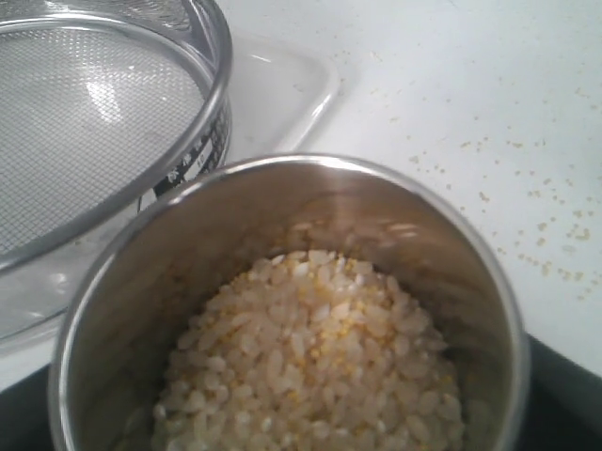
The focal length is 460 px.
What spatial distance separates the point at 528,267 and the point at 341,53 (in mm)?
153

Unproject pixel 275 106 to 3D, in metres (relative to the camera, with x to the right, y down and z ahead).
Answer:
(-0.012, -0.048, 0.228)

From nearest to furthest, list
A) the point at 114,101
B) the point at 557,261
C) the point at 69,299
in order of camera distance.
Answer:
the point at 69,299 < the point at 557,261 < the point at 114,101

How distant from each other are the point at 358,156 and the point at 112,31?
0.15 metres

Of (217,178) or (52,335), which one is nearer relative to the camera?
(217,178)

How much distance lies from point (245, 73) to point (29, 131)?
0.11 metres

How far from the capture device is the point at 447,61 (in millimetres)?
254

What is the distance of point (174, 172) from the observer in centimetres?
14.5

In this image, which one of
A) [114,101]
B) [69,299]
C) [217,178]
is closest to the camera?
[217,178]

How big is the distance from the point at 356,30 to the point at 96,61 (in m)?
0.15

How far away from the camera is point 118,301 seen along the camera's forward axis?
0.09 meters

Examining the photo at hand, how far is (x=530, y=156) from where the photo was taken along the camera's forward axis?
206 millimetres

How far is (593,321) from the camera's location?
15.5cm

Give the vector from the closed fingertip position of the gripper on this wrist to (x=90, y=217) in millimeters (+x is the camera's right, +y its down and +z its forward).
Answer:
(-56, -29, 1)

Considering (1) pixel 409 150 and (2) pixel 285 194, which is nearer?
(2) pixel 285 194

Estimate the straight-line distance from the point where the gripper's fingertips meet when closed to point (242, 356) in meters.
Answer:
0.03

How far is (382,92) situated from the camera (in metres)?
0.24

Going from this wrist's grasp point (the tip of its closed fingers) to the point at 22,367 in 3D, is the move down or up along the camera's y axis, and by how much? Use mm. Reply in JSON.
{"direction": "down", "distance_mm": 19}

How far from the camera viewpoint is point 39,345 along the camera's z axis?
0.485 feet

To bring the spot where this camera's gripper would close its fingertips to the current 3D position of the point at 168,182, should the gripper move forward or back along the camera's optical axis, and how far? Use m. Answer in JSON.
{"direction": "forward", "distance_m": 0.024}

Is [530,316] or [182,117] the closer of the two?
[530,316]

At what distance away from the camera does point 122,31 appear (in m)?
0.25

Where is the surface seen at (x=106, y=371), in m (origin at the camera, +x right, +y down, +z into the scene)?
(-0.035, 0.030, 0.084)

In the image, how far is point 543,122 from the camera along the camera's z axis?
0.22 m

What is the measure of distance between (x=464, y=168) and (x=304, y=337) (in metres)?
0.14

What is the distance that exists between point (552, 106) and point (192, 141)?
18.1 cm

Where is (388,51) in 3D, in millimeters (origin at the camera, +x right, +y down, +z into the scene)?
(50, -86, 262)
